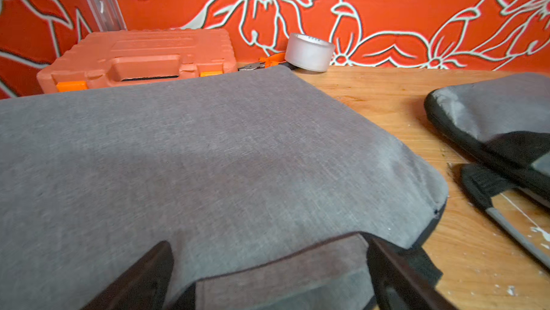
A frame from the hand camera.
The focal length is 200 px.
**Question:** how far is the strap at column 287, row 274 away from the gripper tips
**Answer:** 2.7 centimetres

